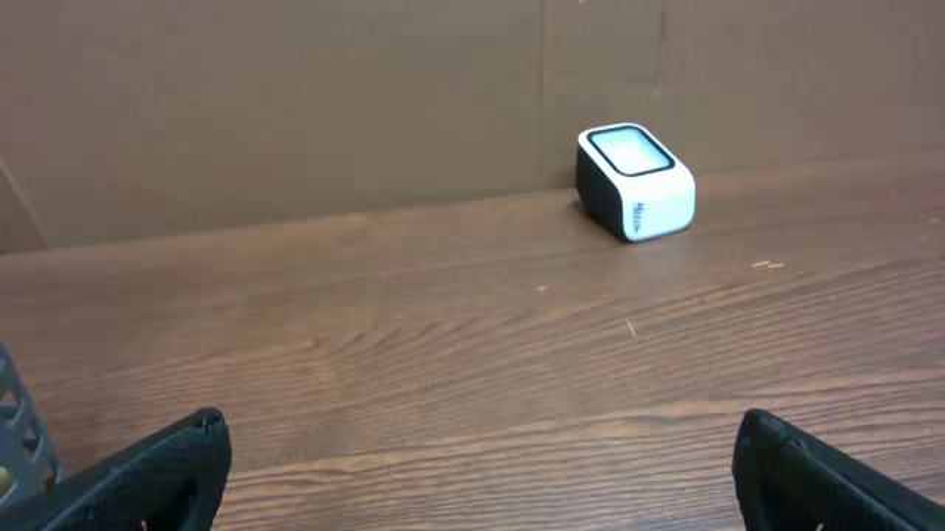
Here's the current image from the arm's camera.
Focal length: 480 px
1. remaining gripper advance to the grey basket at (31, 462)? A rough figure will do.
10 centimeters
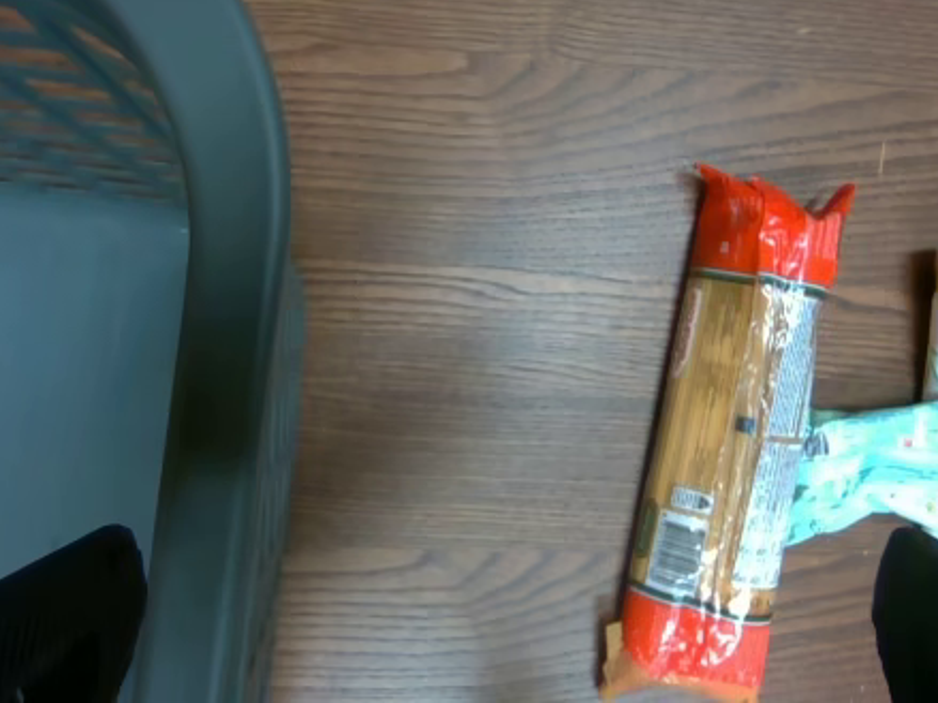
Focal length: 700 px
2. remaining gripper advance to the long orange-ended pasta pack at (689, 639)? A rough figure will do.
19 centimeters
